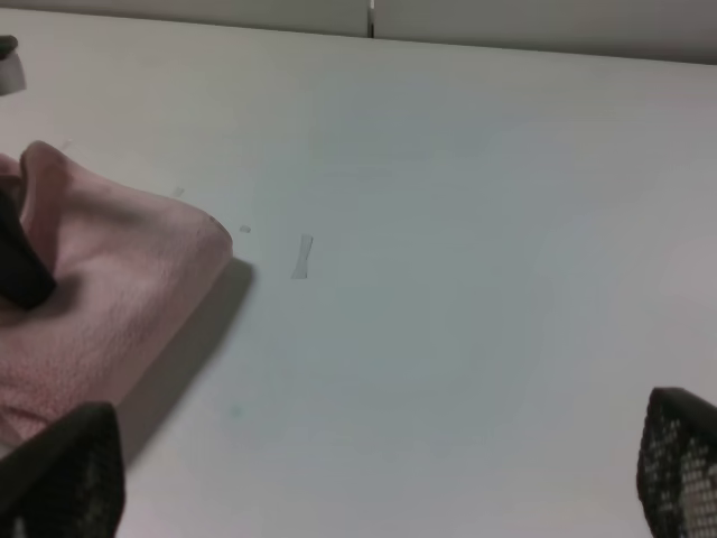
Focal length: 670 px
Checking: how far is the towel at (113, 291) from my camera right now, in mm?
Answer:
397 mm
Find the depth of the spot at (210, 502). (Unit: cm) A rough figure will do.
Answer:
37 cm
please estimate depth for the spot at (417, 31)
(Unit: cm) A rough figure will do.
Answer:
66 cm
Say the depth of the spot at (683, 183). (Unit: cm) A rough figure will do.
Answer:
54 cm
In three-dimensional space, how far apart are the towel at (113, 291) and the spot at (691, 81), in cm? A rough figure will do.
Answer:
54 cm
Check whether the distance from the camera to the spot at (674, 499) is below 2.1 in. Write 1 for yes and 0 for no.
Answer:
0
